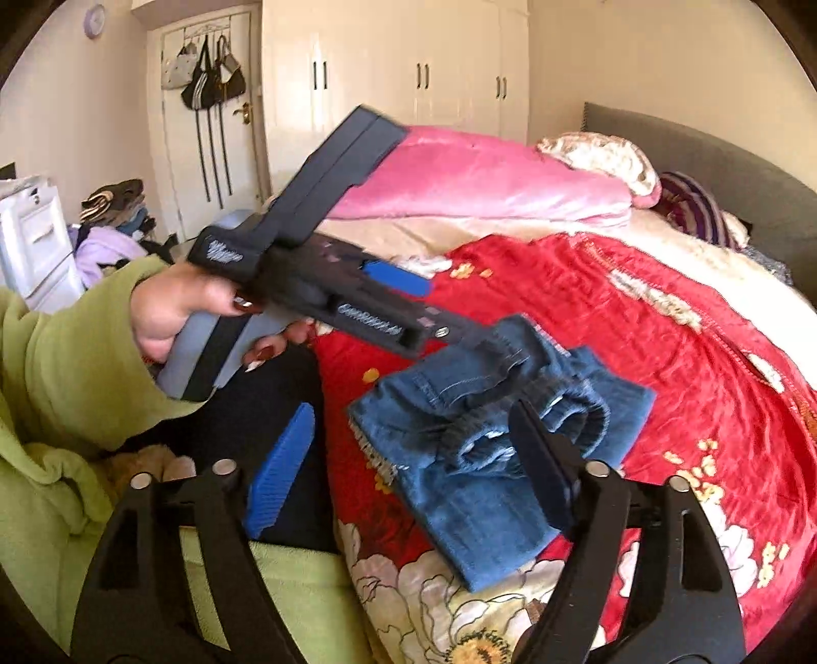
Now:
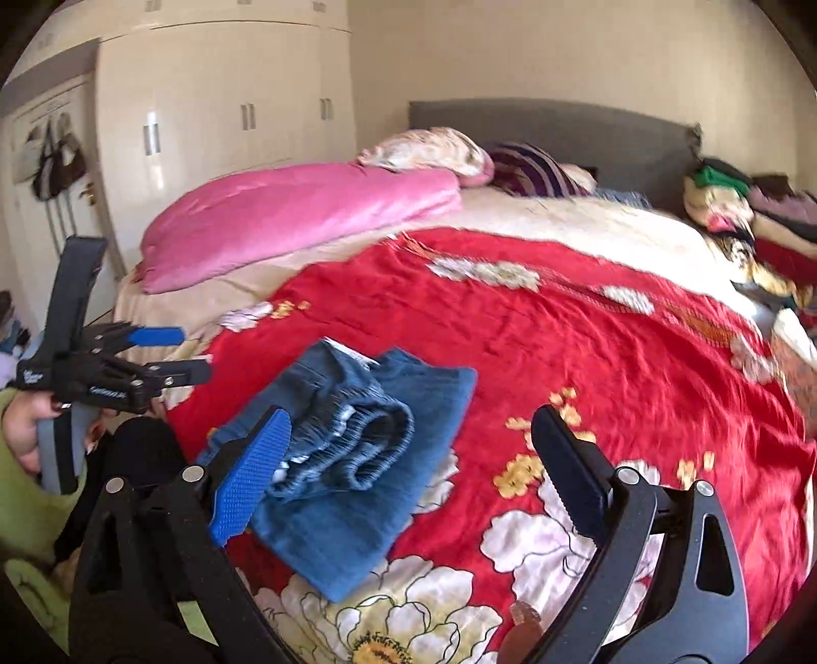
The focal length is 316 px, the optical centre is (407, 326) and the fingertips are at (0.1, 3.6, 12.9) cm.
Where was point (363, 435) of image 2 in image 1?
[561, 426]
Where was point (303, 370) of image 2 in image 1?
[501, 341]
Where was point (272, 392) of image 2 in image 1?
[460, 353]
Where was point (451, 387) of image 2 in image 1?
[636, 403]
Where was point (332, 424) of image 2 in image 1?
[543, 407]
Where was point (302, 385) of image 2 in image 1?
[499, 356]
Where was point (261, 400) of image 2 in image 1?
[446, 357]
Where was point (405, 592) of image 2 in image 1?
[541, 596]
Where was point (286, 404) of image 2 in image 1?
[478, 371]
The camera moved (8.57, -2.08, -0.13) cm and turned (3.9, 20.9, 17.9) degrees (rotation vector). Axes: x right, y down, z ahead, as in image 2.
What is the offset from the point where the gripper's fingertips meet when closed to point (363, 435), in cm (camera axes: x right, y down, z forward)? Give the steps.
Same point in image 1: (561, 426)
Lens distortion: too large to triangulate
Estimated depth: about 23.4 cm
Right of the camera: about -3.4 cm
Down from the camera: about 8.5 cm
From the fingertips = (right, down, depth) - fingertips = (-3.4, 8.5, 23.4) - (0.1, 3.6, 12.9) = (-3.5, 4.9, 10.5) cm
Would closing now pinch that exact spot? no
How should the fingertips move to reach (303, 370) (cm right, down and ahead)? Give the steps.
Same point in image 1: (501, 341)
Lens distortion: too large to triangulate
Estimated depth: about 29.4 cm
Right of the camera: about -10.2 cm
Down from the camera: about 4.3 cm
From the fingertips = (right, down, depth) - fingertips = (-10.2, 4.3, 29.4) - (0.1, 3.6, 12.9) = (-10.3, 0.7, 16.5) cm
Would closing now pinch that exact spot? no
